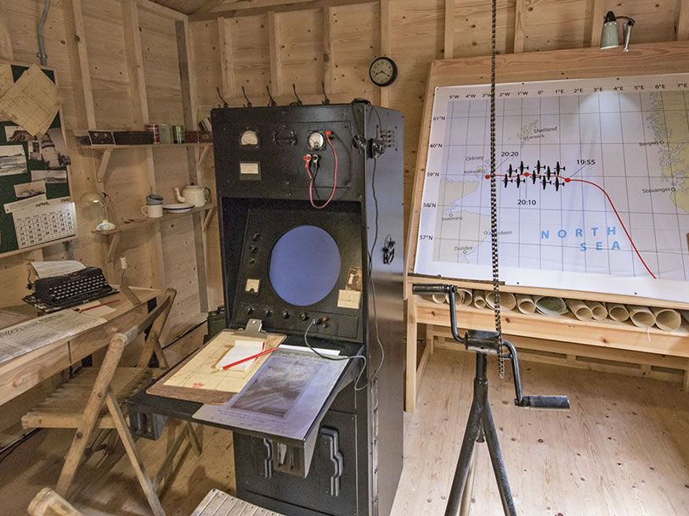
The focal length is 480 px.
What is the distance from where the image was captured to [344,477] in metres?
1.66

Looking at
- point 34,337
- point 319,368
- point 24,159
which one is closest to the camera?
point 319,368

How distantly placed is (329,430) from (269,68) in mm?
2636

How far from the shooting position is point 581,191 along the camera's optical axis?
7.62 ft

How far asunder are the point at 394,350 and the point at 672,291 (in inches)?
48.7

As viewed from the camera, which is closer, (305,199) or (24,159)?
(305,199)

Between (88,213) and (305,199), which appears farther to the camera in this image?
(88,213)

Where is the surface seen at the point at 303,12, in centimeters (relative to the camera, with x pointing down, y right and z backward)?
(-164, -27, -321)

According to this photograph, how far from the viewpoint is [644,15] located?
2557 mm

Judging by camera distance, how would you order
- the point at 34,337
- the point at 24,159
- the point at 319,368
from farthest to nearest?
1. the point at 24,159
2. the point at 34,337
3. the point at 319,368

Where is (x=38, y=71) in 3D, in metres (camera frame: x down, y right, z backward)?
(-0.88, -1.45, -2.31)

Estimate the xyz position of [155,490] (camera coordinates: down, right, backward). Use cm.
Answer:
(99, -81, -208)

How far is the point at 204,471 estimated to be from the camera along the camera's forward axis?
222cm

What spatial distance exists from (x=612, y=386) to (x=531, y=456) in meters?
0.95

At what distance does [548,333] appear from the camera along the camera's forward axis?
2231 mm

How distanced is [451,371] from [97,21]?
9.73ft

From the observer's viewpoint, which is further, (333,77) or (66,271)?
(333,77)

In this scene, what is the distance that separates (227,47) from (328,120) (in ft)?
7.69

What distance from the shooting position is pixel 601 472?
2.14 metres

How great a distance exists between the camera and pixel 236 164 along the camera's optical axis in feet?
5.26

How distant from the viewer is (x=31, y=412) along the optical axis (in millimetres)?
1845

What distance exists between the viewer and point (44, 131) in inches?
92.7

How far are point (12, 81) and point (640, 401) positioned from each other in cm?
359
